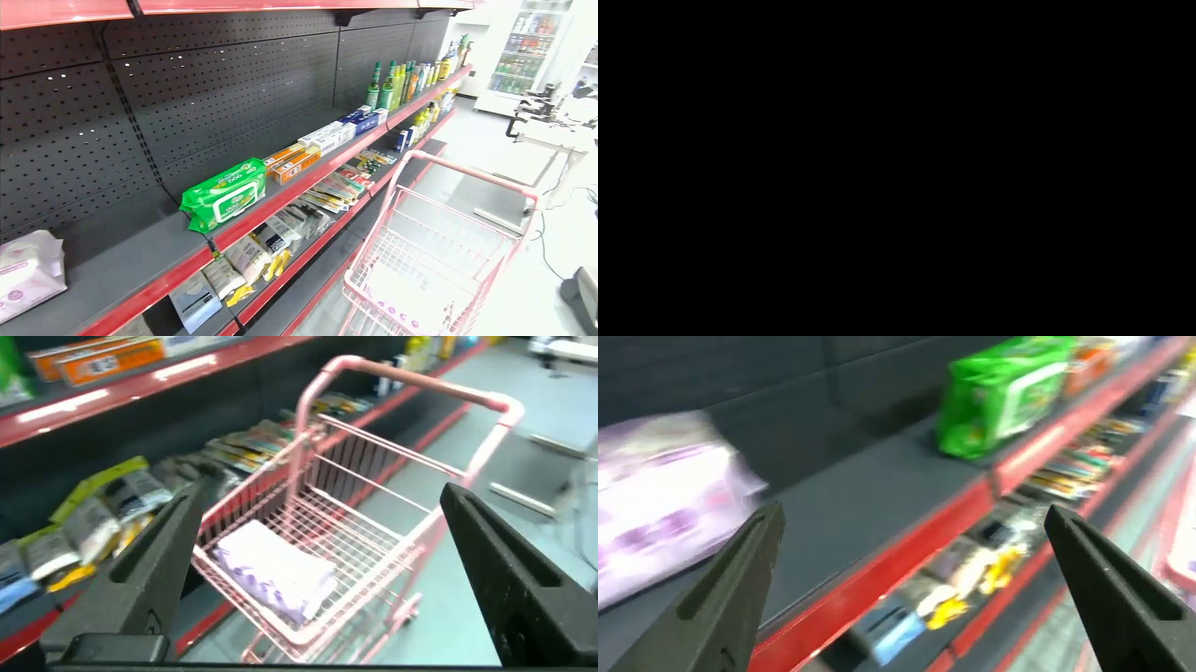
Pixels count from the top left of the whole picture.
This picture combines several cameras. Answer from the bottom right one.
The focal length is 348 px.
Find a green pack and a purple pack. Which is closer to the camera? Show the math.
Green pack: at (1007, 388), depth ≈ 37.4 cm
Purple pack: at (646, 520), depth ≈ 27.7 cm
Comparison: 27.7 < 37.4
Closer: purple pack
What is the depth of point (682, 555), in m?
0.305
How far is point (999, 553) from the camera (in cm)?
78.3
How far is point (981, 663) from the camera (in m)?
1.079
